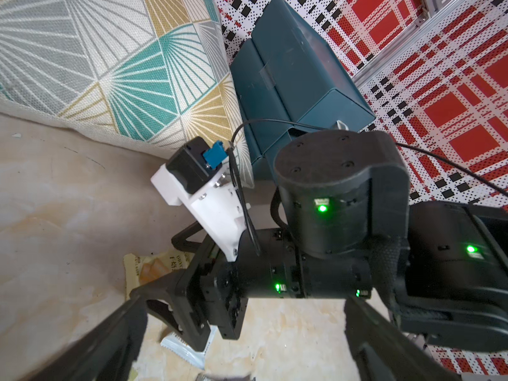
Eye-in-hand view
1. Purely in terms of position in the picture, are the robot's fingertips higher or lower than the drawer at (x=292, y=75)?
lower
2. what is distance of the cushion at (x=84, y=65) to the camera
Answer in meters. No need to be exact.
0.19m
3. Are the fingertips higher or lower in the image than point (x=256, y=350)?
higher
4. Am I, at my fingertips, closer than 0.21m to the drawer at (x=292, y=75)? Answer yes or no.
no
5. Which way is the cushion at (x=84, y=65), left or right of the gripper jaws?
left
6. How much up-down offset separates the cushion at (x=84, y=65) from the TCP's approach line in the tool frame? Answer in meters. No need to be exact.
up 0.09m
